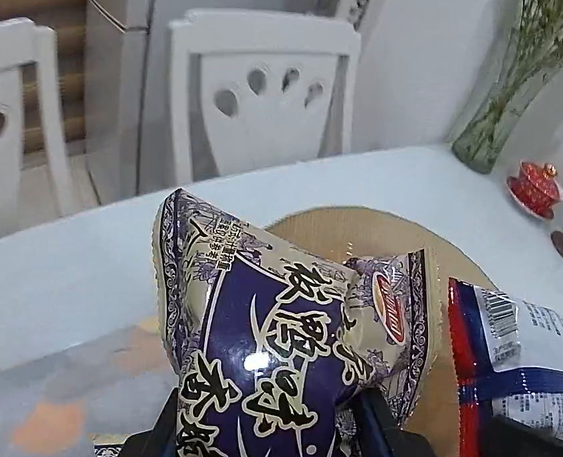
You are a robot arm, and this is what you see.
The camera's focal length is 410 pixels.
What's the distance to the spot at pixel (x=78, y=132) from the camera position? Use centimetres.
Approximately 148.1 centimetres.
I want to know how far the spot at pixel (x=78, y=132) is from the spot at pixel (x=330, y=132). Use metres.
That's roughly 1.177 metres.
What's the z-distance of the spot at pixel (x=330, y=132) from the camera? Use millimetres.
Close to 762 millimetres.
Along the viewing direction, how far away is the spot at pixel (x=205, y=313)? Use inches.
Depth: 3.9 inches.
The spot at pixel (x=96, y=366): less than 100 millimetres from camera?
No
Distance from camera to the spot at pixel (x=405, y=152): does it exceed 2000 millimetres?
No
